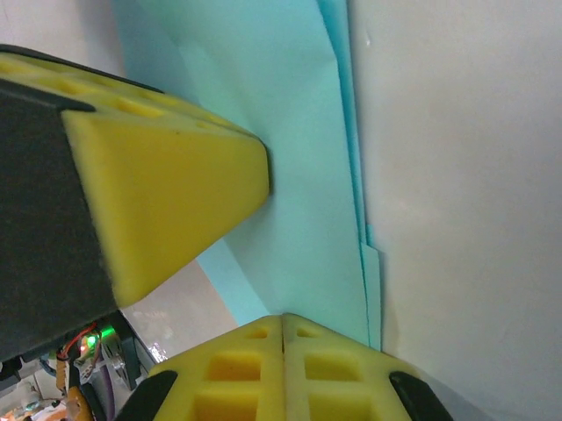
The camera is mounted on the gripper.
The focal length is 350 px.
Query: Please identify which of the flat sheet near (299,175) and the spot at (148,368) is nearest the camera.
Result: flat sheet near (299,175)
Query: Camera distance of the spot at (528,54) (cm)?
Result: 4.0
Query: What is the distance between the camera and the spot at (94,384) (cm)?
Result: 59.4
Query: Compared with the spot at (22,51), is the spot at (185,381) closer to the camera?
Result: Yep.
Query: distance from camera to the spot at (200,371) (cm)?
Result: 6.5
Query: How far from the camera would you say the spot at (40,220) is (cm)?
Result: 5.2
